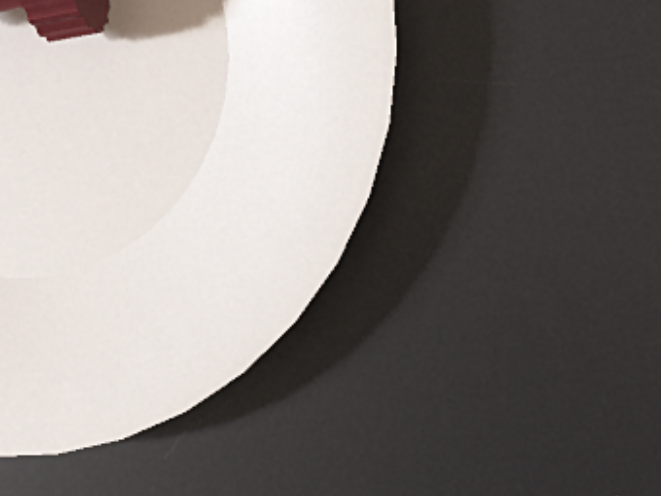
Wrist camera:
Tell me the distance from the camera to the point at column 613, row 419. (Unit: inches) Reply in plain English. The image puts the point at column 613, row 419 at a depth of 9.7 in.
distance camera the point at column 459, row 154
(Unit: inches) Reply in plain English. The distance from the camera to the point at column 459, row 154 is 9.8 in.
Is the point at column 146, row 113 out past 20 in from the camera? no
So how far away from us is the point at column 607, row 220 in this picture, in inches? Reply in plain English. The point at column 607, row 220 appears at a camera distance of 9.6 in.
